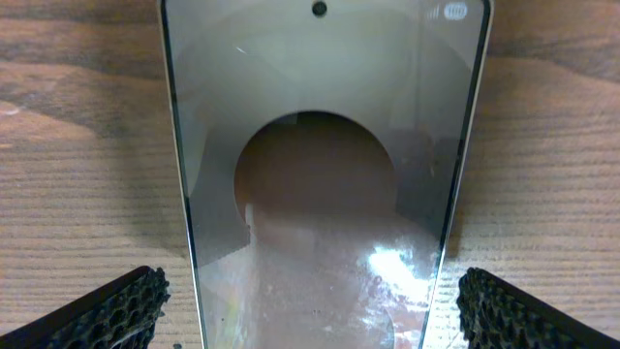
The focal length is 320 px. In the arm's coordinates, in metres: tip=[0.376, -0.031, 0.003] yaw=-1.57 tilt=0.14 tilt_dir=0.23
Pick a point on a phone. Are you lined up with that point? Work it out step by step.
Phone: at (324, 86)
Going straight down, the gripper lands at: (310, 266)
Gap right in the image: about 0.003 m
Gap up in the image: about 0.058 m
Image right, in the arm's axes = (cos(yaw), sin(yaw)) = (cos(-1.57), sin(-1.57)) = (0.001, -1.000)
Image up, in the arm's axes = (-sin(yaw), cos(yaw)) = (1.000, 0.001)
Move = gap right * image right + gap up * image up = 0.003 * (0.001, -1.000) + 0.058 * (1.000, 0.001) = (0.058, -0.003) m
Target = tip + move = (0.376, -0.031) + (0.058, -0.003) = (0.434, -0.034) m
Length of the move = sqrt(0.058^2 + (-0.003)^2) = 0.058 m
Lined up (within 0.02 m)? 0.058 >= 0.02, so no
